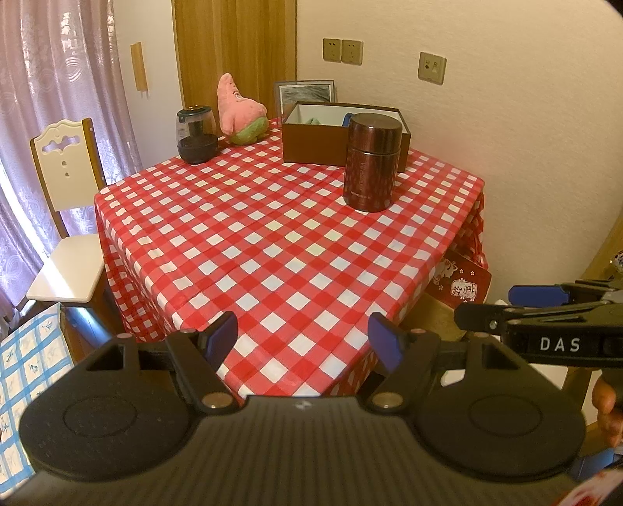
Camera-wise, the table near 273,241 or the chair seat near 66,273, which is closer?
Checking the table near 273,241 against the chair seat near 66,273, the one with less depth is the table.
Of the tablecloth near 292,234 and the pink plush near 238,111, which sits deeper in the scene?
Looking at the tablecloth near 292,234 and the pink plush near 238,111, the one further back is the pink plush.
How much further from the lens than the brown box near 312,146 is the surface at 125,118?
Measured from the camera, the surface at 125,118 sits behind the brown box near 312,146 by 52.4 cm.
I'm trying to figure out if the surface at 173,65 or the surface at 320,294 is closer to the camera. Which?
Of the surface at 173,65 and the surface at 320,294, nearest the camera position is the surface at 320,294.
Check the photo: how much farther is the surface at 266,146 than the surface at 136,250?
Taking the surface at 136,250 as the reference, the surface at 266,146 is farther away by 34.9 cm.
